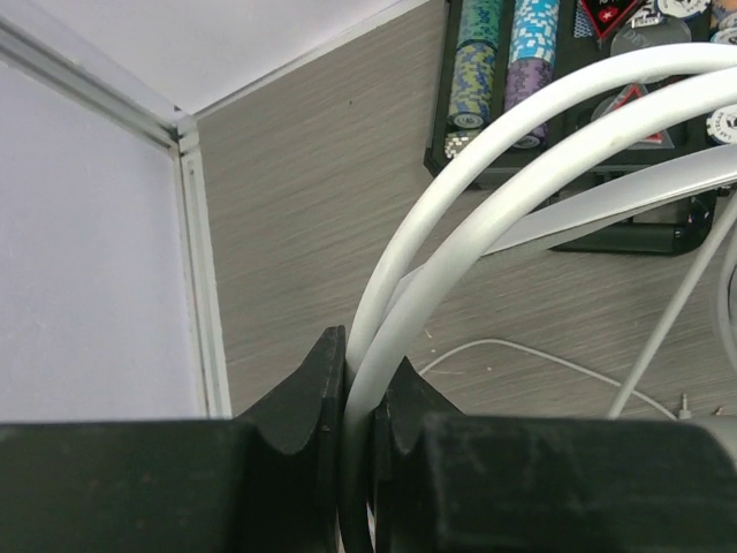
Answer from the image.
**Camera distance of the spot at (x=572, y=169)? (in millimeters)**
82 mm

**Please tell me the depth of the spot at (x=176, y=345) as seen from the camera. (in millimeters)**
636 mm

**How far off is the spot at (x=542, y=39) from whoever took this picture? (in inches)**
17.1 in

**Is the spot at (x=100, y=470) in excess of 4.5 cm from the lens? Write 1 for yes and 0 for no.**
0

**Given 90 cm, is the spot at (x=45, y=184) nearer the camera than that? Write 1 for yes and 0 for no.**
1

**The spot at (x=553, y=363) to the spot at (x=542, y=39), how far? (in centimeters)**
28.3 cm

